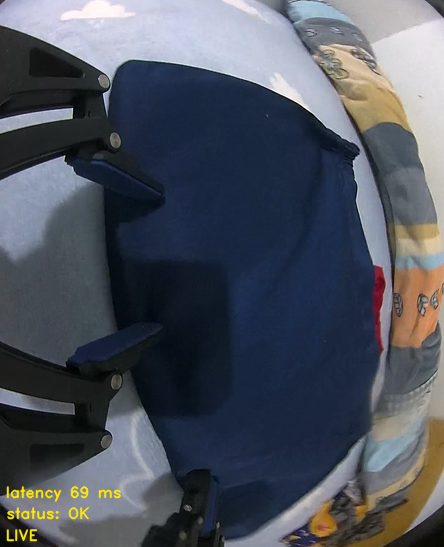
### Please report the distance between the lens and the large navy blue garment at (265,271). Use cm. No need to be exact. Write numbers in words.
fifteen centimetres

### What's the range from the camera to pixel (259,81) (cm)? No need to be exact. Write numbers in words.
nineteen centimetres

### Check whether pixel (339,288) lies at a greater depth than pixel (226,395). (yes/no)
yes

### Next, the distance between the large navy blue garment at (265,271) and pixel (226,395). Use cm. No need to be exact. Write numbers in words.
nine centimetres

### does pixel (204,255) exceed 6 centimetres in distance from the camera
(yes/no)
yes

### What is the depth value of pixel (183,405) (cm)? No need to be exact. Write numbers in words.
twelve centimetres

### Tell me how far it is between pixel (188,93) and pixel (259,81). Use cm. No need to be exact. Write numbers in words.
fourteen centimetres

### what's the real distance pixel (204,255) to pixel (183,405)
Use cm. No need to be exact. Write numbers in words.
nine centimetres

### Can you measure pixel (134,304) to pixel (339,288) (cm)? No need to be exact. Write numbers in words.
eighteen centimetres

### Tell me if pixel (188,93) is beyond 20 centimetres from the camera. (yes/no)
no

